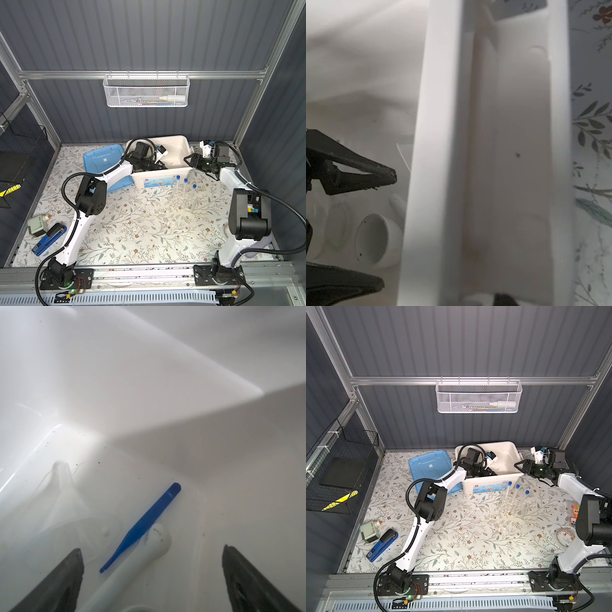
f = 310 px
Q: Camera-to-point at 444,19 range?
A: 9.8 centimetres.
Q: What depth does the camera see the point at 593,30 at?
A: 25.4 centimetres.
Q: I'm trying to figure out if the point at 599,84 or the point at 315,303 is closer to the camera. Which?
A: The point at 315,303.
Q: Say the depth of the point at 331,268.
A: 18.2 centimetres.
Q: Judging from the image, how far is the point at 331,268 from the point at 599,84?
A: 21.9 centimetres.
